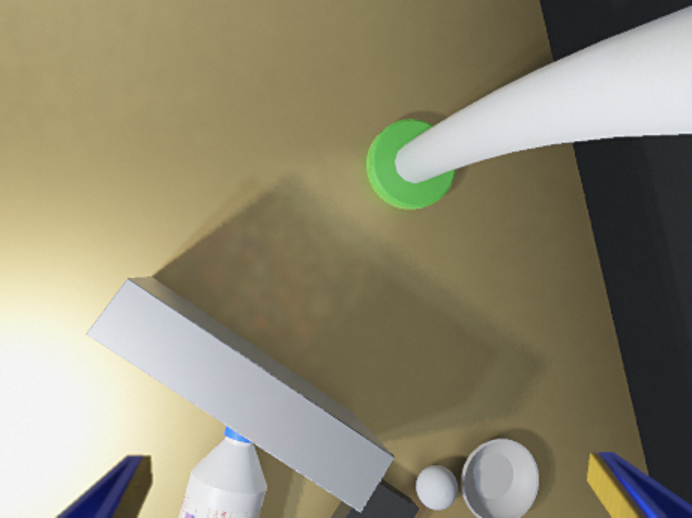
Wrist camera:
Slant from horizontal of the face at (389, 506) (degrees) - 0 deg
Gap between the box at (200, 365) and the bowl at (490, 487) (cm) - 12.0cm
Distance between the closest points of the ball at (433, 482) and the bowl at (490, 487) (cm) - 0.5cm
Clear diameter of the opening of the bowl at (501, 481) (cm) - 7.7cm
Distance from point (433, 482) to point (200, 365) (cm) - 27.3cm
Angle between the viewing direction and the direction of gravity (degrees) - 12 deg
